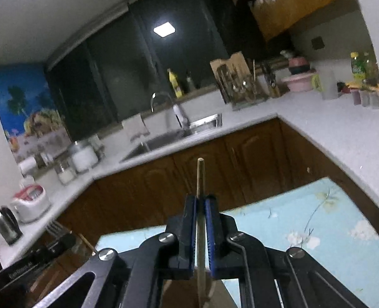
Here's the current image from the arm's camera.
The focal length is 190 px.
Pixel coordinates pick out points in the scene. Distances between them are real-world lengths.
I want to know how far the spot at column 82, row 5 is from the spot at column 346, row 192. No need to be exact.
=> 219 centimeters
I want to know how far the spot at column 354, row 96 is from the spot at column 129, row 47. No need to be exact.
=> 194 centimeters
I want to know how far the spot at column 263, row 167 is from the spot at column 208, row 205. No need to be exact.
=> 118 centimeters
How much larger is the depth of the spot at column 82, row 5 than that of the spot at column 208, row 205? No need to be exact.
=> 108 centimeters
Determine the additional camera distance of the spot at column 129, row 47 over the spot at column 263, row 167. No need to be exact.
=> 51 centimeters
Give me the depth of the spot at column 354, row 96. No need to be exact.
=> 61 centimeters
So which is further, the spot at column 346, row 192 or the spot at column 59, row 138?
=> the spot at column 59, row 138
